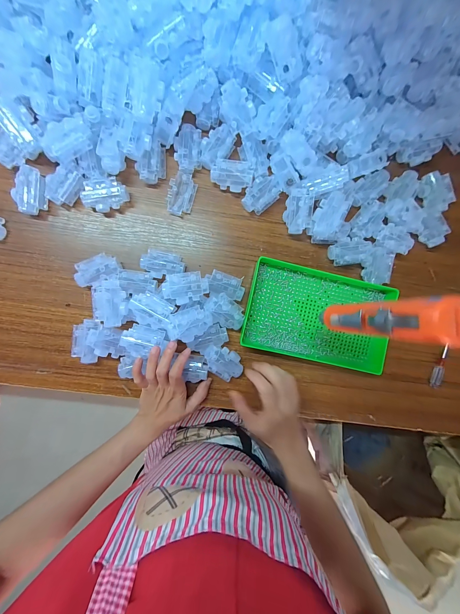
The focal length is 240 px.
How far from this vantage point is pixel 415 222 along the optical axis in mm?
407

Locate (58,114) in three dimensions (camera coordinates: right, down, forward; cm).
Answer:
(-25.5, -28.5, 35.3)

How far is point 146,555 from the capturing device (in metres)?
0.17

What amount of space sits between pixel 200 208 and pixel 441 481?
0.81m

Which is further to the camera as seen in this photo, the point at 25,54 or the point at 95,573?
the point at 25,54

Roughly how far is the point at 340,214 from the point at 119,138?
1.173ft

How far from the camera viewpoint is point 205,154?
0.39 m

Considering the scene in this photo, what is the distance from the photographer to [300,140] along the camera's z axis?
0.36 meters

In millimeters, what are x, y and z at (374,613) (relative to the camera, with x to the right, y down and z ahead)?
(173, 366, 285)

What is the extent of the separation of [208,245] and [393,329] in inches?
12.17

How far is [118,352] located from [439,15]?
0.69 meters

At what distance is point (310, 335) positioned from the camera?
415 mm

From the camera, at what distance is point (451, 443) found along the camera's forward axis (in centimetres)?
59.8

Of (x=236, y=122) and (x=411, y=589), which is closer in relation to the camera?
(x=236, y=122)

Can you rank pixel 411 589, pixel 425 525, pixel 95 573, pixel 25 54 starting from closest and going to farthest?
pixel 95 573
pixel 25 54
pixel 411 589
pixel 425 525

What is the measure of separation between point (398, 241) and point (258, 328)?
27.9 centimetres

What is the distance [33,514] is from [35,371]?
0.20m

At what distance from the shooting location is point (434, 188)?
416 mm

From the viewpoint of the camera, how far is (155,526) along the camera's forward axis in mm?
189

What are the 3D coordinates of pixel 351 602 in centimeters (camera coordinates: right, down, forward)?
(14.7, 35.7, 28.9)

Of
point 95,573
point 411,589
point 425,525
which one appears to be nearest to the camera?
point 95,573

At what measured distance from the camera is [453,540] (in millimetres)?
467

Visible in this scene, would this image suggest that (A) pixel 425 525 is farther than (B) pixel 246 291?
Yes
